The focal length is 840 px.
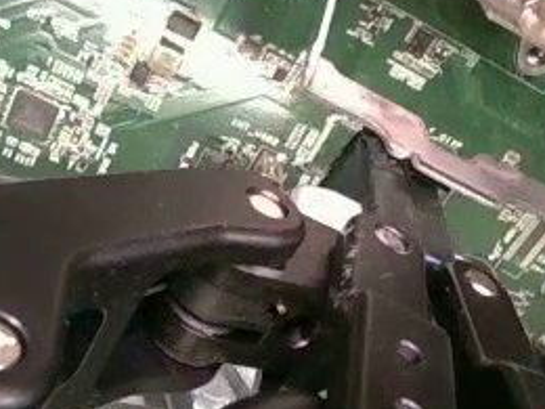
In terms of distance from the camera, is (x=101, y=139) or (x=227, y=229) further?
(x=101, y=139)

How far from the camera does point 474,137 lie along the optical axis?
0.683 feet

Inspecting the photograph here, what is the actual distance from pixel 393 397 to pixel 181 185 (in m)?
0.043

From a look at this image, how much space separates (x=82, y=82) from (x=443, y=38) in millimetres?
87

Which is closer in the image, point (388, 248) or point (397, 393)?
point (397, 393)

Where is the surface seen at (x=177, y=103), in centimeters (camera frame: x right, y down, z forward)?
(-2.3, -2.5, 20.8)

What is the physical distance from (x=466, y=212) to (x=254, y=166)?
0.188 ft

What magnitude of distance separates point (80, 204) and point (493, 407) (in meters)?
0.054

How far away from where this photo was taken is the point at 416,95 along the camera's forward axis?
204 millimetres

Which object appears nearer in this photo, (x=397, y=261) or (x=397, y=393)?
(x=397, y=393)

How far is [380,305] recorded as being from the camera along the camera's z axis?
98 mm

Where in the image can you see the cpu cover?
[470,152]

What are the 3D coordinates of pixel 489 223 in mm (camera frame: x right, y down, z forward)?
(58, 5, 220)

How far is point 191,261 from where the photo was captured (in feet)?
0.335

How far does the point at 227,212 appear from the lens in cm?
10.9

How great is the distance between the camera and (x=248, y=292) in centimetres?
11.2

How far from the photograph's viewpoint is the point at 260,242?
10.8 centimetres

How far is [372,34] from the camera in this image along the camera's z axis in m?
0.196
